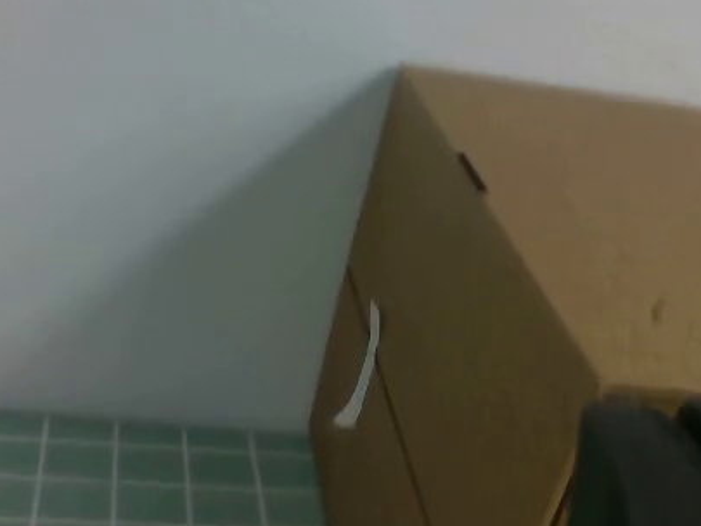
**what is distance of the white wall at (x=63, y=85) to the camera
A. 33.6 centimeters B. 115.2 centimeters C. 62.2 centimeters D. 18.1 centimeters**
C

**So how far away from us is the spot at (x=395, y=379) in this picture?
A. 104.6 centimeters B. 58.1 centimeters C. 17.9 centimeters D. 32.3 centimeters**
B

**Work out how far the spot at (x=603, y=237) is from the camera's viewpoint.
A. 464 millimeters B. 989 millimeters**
A

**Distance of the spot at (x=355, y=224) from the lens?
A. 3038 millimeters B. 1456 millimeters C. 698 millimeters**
C

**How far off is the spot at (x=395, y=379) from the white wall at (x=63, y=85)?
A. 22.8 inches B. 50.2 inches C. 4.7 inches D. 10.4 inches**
D

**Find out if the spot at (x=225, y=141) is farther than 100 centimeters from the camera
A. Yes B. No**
B

